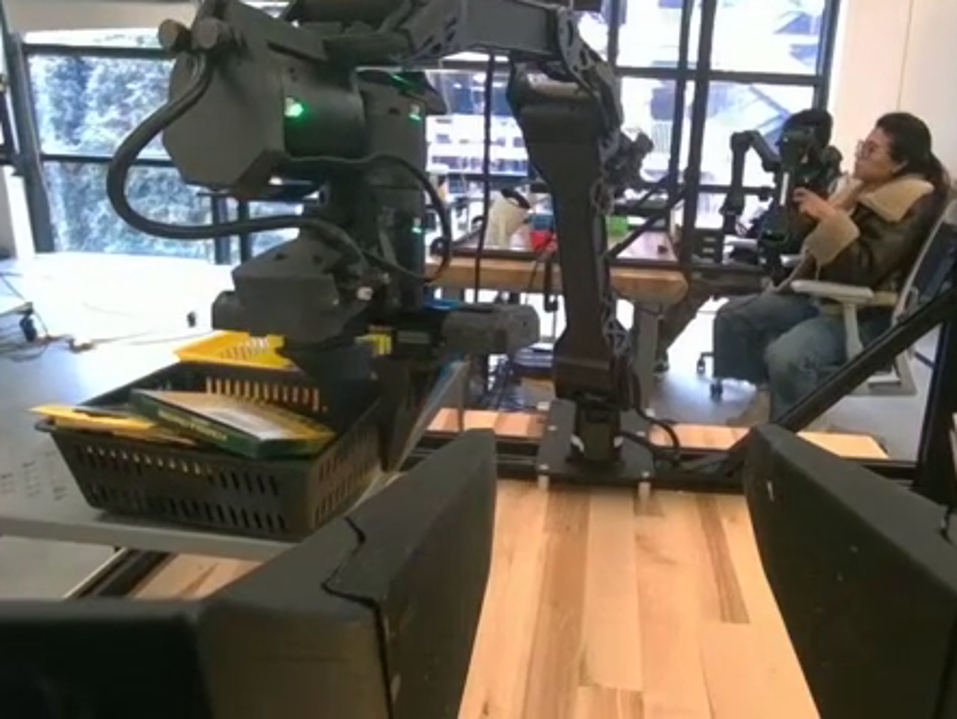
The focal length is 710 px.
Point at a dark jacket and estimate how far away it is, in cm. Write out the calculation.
Location: (862, 244)
Opposite edges: (841, 283), (899, 178)
Apparent size = sqrt((899 - 841)**2 + (283 - 178)**2) = 120 px
Physical size ~ 37.1 cm
Distance = focal length * physical size / apparent size = 710 * 37.1 / 120 = 219.5 cm
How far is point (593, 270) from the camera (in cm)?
66.1
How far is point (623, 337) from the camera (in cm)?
72.6
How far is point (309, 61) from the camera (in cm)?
31.6
